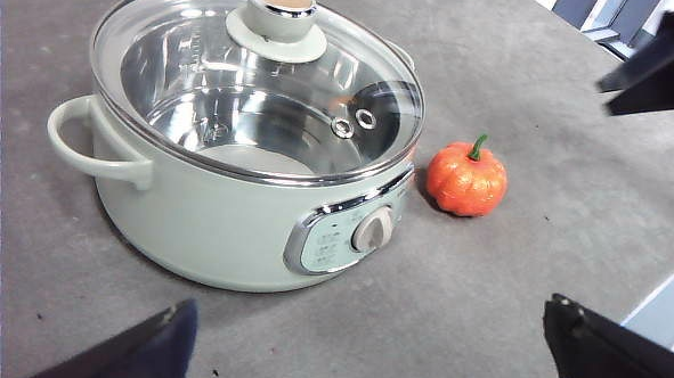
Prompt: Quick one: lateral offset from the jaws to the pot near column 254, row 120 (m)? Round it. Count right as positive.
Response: -0.11

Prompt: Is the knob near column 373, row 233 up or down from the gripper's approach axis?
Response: down

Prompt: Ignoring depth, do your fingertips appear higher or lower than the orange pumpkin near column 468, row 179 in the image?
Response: Lower

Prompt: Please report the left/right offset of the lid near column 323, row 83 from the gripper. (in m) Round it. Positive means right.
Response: -0.05

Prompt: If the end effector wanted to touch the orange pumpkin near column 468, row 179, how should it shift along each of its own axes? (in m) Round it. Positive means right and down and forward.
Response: (0.09, 0.08, 0.38)

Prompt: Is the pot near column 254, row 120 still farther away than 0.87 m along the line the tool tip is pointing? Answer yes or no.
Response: No

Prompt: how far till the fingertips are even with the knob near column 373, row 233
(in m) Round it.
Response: 0.23

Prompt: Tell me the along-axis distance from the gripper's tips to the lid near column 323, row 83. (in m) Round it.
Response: 0.37

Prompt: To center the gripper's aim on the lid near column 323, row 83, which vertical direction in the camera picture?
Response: up

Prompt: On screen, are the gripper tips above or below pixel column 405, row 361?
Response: Above

